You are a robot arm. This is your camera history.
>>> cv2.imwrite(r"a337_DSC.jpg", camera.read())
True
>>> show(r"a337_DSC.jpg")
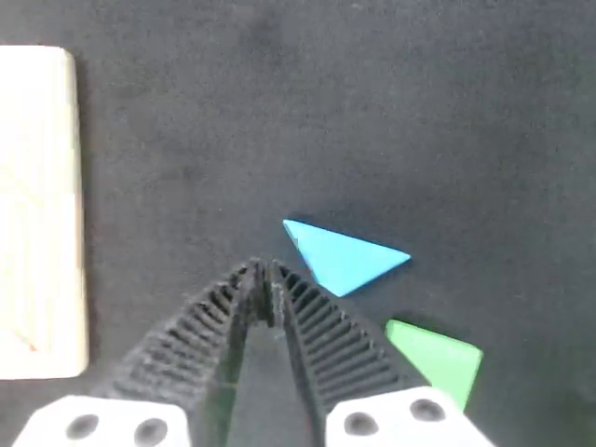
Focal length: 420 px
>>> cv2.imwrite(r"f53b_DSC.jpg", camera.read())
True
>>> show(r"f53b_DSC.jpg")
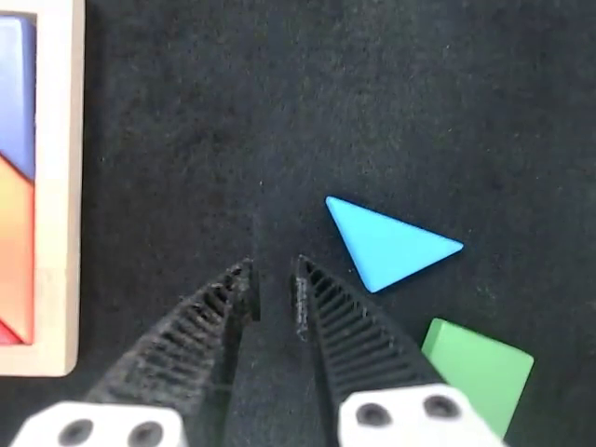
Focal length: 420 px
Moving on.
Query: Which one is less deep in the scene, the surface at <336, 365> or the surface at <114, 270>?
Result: The surface at <336, 365>
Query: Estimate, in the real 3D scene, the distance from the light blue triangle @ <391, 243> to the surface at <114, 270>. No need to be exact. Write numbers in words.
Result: Nine centimetres
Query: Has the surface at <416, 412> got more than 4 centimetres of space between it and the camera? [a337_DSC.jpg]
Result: Yes
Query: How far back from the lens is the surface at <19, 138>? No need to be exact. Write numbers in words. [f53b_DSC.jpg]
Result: Thirteen centimetres
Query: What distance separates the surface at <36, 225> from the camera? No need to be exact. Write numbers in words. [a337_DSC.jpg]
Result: Sixteen centimetres
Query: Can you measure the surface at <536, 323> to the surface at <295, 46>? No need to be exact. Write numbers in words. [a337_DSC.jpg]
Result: Fifteen centimetres
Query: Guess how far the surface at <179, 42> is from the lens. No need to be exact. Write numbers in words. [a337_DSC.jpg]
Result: Sixteen centimetres
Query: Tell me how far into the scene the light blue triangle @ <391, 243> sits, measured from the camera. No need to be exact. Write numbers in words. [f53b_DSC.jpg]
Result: Fourteen centimetres
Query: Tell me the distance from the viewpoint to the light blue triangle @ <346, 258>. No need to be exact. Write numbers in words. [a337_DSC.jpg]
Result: Sixteen centimetres
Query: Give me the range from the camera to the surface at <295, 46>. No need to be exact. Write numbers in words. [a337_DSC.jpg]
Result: Sixteen centimetres
